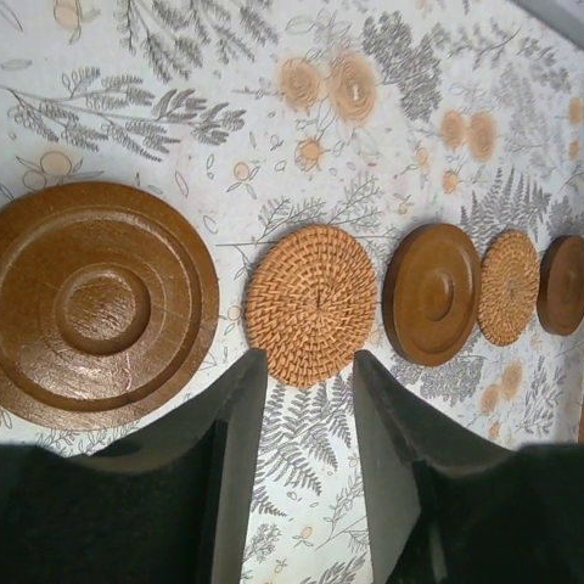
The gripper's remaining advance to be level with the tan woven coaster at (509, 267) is 21.5 centimetres.
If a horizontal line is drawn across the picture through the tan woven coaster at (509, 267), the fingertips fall below it.
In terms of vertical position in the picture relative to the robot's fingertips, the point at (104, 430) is further down.
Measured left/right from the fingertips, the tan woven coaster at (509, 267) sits 17.6 centimetres to the right.
